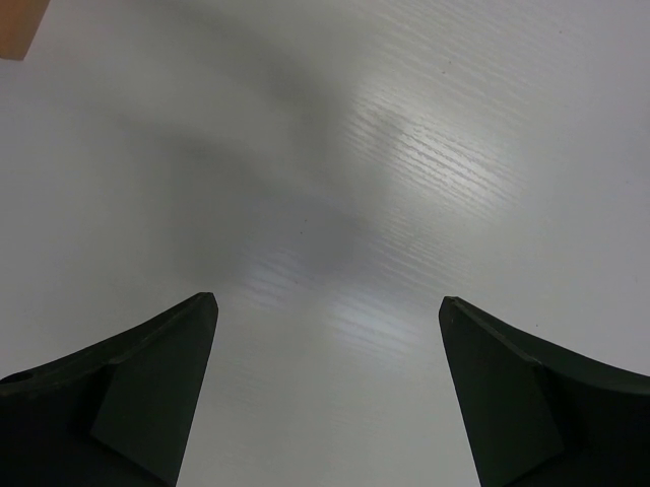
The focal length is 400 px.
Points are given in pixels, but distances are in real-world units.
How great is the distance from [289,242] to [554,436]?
159mm

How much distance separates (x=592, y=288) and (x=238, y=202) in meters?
0.205

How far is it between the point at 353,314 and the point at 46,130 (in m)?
0.183

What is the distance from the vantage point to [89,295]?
223 millimetres

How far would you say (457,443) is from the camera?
0.876 feet

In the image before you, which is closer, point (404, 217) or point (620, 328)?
point (404, 217)

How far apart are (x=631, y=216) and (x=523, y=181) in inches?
2.57

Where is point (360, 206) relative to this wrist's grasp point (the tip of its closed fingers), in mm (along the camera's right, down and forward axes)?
(17, -43, 60)

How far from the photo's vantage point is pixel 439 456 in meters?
0.271

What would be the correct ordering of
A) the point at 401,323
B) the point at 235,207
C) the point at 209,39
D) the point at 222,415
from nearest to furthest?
the point at 209,39 < the point at 235,207 < the point at 401,323 < the point at 222,415

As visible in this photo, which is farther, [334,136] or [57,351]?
[57,351]

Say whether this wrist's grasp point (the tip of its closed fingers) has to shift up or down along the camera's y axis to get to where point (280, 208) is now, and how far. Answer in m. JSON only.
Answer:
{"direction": "up", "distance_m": 0.042}

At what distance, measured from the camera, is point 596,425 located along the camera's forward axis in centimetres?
6.2

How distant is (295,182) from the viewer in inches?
8.00

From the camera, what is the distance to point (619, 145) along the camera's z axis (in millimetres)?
200

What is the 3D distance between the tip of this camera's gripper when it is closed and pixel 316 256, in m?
0.071

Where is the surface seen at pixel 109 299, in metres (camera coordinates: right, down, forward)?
(-0.127, 0.029, 0.225)

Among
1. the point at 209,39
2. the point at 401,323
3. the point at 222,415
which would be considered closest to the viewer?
the point at 209,39

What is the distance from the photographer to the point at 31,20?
0.173m

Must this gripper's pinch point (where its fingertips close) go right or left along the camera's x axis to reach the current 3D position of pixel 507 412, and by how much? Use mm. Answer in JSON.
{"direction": "right", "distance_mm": 44}

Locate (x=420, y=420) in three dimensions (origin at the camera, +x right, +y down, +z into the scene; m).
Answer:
(0.058, 0.112, 0.259)

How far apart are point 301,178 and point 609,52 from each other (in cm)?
15.7

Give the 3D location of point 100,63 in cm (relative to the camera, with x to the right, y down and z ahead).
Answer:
(-10.7, -8.5, 18.2)

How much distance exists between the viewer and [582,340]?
0.787ft

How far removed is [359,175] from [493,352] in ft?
0.404

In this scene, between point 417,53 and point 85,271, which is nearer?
point 417,53

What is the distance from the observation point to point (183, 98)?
0.188 meters
